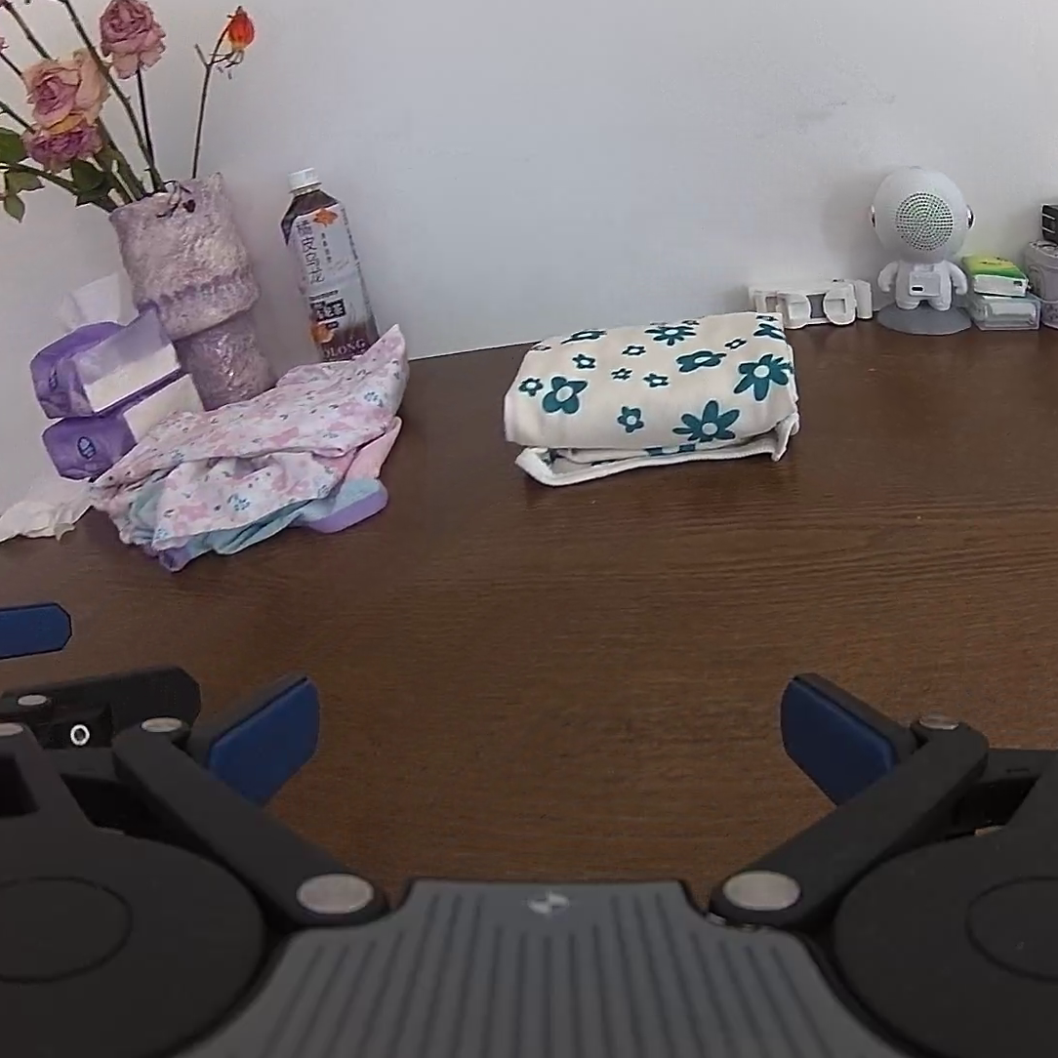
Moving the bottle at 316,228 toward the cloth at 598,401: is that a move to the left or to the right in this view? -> right
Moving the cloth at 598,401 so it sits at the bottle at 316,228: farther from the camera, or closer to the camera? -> farther
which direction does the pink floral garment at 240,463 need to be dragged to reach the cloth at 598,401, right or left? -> right
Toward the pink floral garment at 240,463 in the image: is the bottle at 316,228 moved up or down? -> down
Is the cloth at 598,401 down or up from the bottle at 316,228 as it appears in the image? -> down
